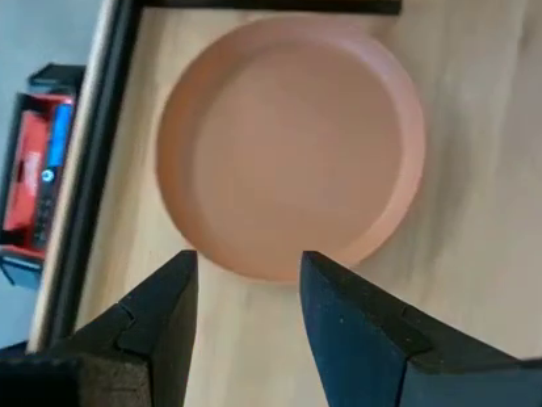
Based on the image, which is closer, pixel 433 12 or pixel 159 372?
pixel 159 372

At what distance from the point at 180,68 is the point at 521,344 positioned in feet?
0.979

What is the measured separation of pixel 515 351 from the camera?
0.270 meters

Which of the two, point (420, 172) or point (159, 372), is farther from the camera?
point (420, 172)

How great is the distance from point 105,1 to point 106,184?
0.510ft

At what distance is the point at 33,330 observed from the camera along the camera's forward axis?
13.58 inches

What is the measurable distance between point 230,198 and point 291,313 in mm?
93

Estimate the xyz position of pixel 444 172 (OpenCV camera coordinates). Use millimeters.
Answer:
(109, -20, 286)

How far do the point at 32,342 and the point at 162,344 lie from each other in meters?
0.350

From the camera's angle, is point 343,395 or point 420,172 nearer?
point 343,395

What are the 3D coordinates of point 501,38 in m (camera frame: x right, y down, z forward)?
(0.143, -0.103, 0.283)

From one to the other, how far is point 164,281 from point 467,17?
0.941 ft

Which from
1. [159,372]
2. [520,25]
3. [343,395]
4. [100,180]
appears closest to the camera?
[159,372]

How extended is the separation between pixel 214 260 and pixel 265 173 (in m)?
0.073

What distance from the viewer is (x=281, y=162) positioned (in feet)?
1.019

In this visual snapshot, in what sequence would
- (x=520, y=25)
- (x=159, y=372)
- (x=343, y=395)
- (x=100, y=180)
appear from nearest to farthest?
(x=159, y=372)
(x=343, y=395)
(x=520, y=25)
(x=100, y=180)

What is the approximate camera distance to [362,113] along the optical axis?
0.982 ft

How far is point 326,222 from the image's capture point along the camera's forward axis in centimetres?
30.0

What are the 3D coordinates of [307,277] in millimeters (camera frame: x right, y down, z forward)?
(8, 17, 99)

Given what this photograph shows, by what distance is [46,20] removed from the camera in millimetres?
1468

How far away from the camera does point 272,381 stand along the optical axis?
0.301 meters

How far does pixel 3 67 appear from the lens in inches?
59.26

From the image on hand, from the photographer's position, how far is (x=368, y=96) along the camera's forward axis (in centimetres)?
29.9
